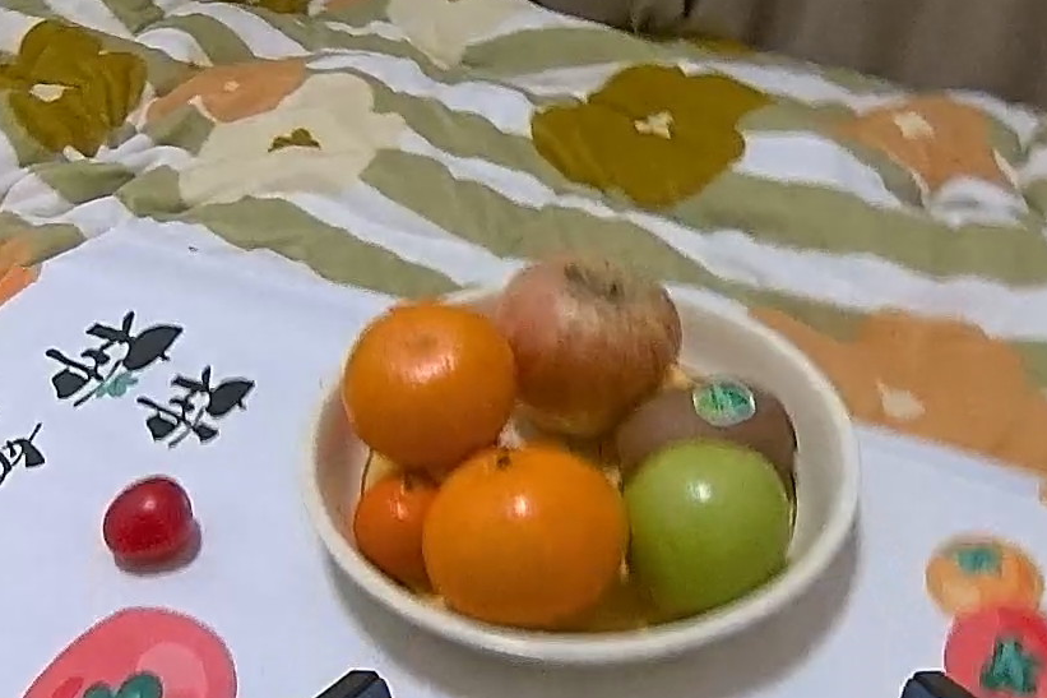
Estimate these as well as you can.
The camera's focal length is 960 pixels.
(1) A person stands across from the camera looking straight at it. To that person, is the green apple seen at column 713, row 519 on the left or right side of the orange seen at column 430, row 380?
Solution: left
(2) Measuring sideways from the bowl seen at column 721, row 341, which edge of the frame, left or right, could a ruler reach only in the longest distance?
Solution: left
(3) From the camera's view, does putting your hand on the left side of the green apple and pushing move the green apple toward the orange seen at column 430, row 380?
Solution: no
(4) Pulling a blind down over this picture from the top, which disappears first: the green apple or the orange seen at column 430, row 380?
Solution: the orange
